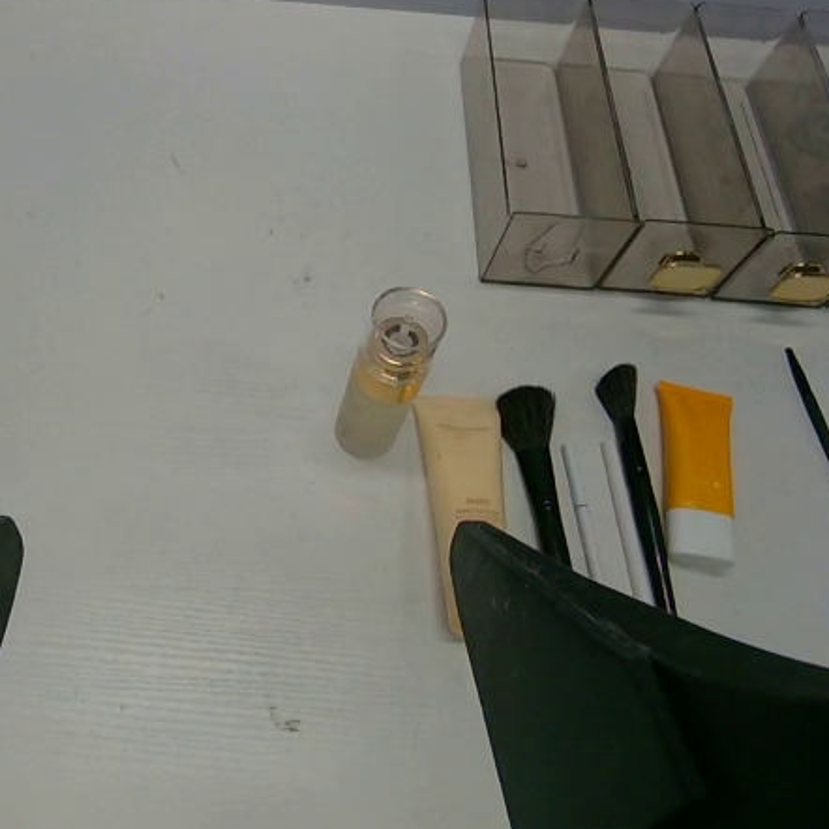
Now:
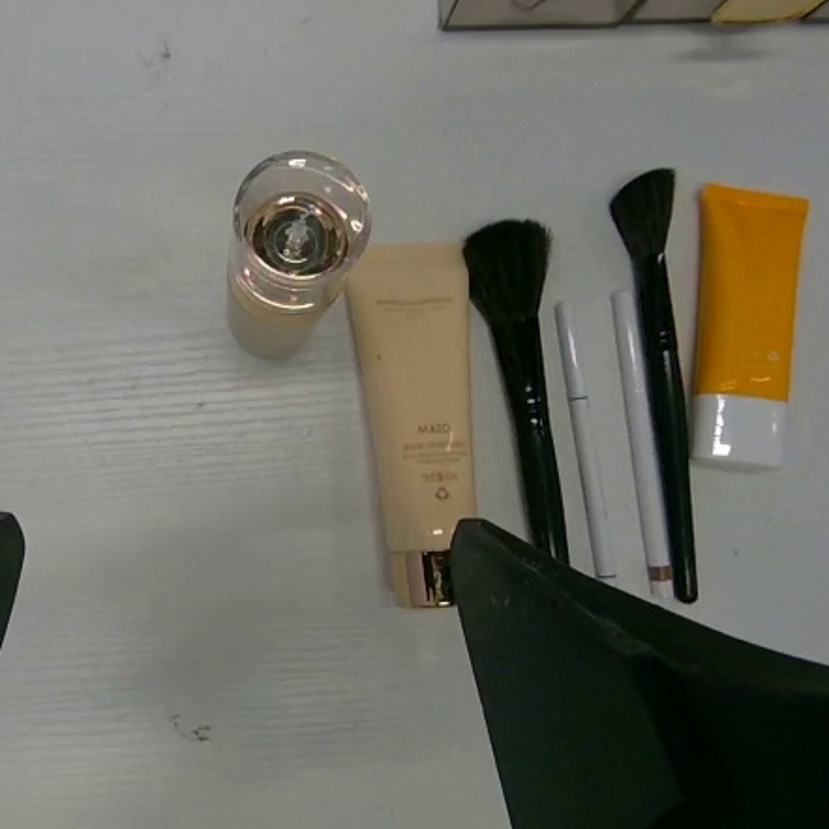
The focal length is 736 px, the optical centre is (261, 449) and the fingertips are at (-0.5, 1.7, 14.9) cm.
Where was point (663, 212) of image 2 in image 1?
[630, 390]
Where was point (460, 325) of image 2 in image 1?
[495, 445]
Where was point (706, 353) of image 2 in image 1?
[671, 484]
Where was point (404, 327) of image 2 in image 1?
[456, 441]
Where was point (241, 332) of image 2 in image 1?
[344, 432]
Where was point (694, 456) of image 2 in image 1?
[670, 553]
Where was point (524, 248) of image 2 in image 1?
[537, 402]
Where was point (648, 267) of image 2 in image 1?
[624, 426]
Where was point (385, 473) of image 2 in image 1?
[443, 530]
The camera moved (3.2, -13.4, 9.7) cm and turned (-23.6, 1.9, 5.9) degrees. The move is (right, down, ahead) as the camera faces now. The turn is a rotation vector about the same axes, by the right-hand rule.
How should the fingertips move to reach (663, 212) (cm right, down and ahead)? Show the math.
Same point in image 1: (630, 390)
Lens distortion: small
Corrected for the turn = (630, 390) rotated by (23.6, -1.9, -5.9) degrees = (623, 15)
Parallax in y = 15 - 212 = -197 px
Pixels from centre = 15 - 449 = -434 px
Depth = (focal length * move down - pixels from centre * move ahead) / parallax = (736 * (-13.4) - (-434) * 9.7) / (-197) = (-9862.4 - (-4209.8)) / (-197) = -5652.6 / (-197) = 28.7 cm
Right of the camera ~ 15.9 cm
Down from the camera ~ -9.4 cm
Offset = (right, down, depth) - fingertips = (15.9, -9.4, 28.7) - (-0.5, 1.7, 14.9) = (16.4, -11.1, 13.8) cm
Is that point where the fingertips would close? no
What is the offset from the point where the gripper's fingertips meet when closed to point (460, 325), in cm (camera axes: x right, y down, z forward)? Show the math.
Same point in image 1: (495, 445)
Lens distortion: small
Corrected for the turn = (495, 445) rotated by (23.6, -1.9, -5.9) degrees = (472, 99)
Parallax in y = 99 - 325 = -226 px
Pixels from centre = 99 - 449 = -350 px
Depth = (focal length * move down - pixels from centre * move ahead) / parallax = (736 * (-13.4) - (-350) * 9.7) / (-226) = (-9862.4 - (-3395)) / (-226) = -6467.4 / (-226) = 28.6 cm
Right of the camera = (x - centre x) * depth / focal length = (460 - 261) * 28.6 / 736 = 7.7 cm
Down from the camera = (y - centre y) * depth / focal length = (325 - 449) * 28.6 / 736 = -4.8 cm
Offset = (right, down, depth) - fingertips = (7.7, -4.8, 28.6) - (-0.5, 1.7, 14.9) = (8.2, -6.5, 13.7) cm
Is that point where the fingertips would close? no
